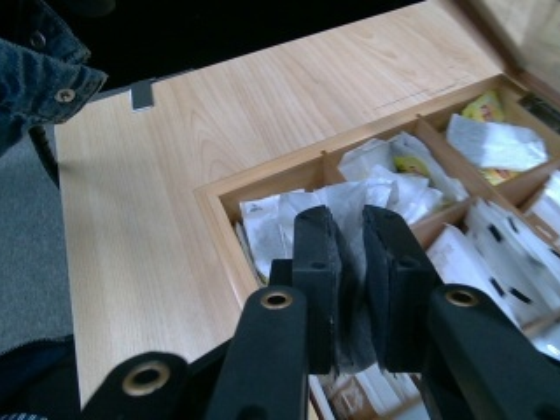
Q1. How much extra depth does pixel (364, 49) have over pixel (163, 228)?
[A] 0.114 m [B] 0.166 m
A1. A

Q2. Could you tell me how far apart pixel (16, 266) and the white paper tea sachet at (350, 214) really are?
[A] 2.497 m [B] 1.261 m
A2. B

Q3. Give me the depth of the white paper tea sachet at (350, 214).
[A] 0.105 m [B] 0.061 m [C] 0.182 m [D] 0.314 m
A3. A

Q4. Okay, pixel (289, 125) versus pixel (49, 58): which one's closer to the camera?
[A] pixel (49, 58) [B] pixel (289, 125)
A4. A

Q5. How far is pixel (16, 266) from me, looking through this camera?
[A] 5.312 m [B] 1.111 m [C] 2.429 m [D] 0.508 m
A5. B

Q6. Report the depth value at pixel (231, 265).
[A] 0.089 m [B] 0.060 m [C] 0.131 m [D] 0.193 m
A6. D

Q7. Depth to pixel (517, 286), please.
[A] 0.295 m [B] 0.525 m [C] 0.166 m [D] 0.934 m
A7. C

